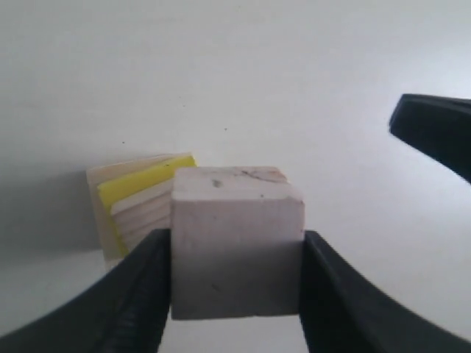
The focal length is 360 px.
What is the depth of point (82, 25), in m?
0.333
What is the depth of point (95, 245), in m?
0.335
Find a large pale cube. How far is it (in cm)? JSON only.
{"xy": [238, 216], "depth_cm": 10.4}
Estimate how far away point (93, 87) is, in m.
0.335
